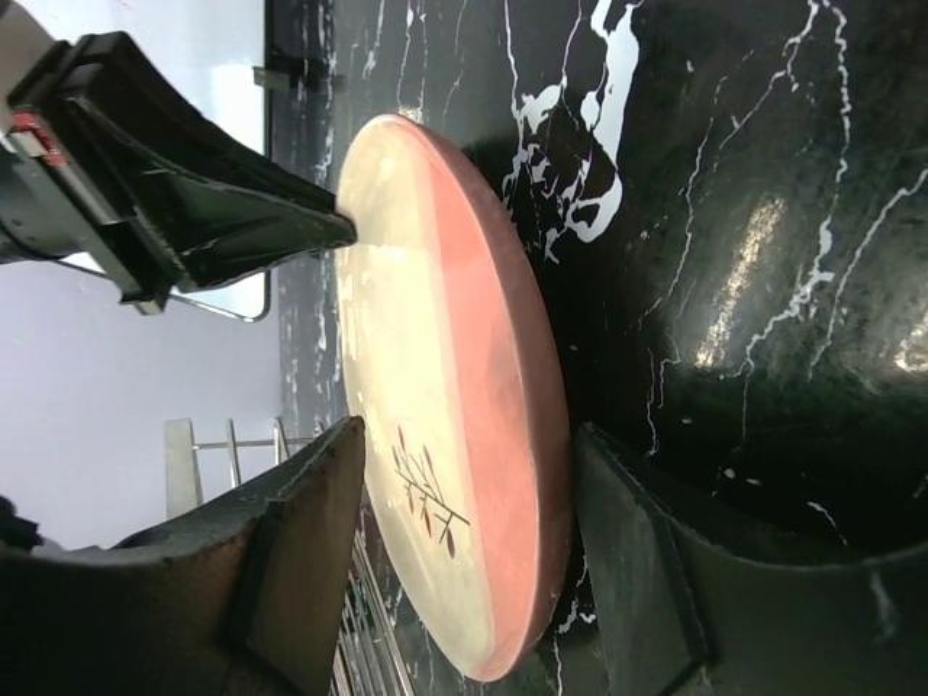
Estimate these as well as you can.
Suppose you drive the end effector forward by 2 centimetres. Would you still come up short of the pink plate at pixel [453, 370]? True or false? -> true
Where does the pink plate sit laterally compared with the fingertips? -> 0.4 centimetres to the left
